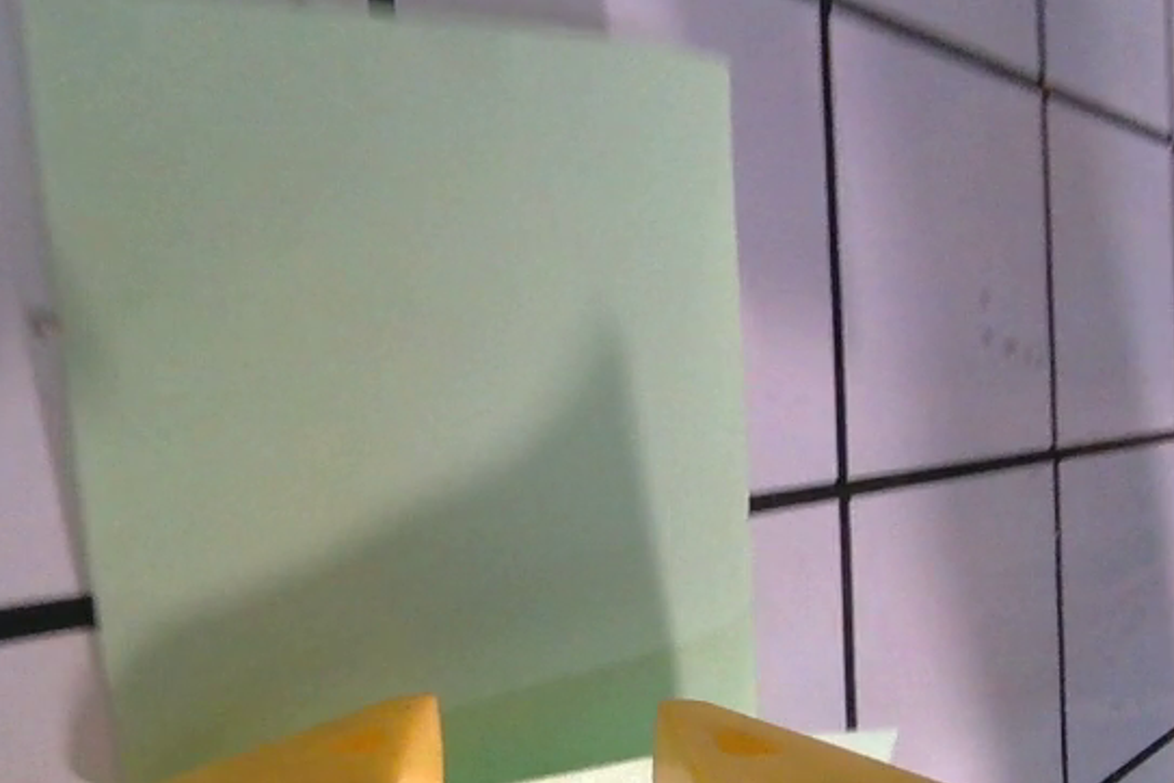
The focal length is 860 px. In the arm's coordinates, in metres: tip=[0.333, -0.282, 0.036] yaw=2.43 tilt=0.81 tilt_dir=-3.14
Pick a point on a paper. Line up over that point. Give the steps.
Paper: at (394, 273)
Where the gripper would land: (416, 687)
Error right in the picture: about -0.004 m
Error up in the picture: about 0.056 m
Picture right, in the arm's axes = (cos(yaw), sin(yaw)) = (cos(2.43), sin(2.43)) = (-0.757, 0.653)
Picture up, in the arm's axes = (-sin(yaw), cos(yaw)) = (-0.653, -0.757)
Move = error right * picture right + error up * picture up = -0.004 * (-0.757, 0.653) + 0.056 * (-0.653, -0.757) = (-0.034, -0.045) m
New position = tip + move = (0.333, -0.282) + (-0.034, -0.045) = (0.299, -0.327) m
Length of the move = sqrt((-0.034)^2 + (-0.045)^2) = 0.056 m
Lined up to begin with (within 0.02 m)? 0.056 >= 0.02, so no
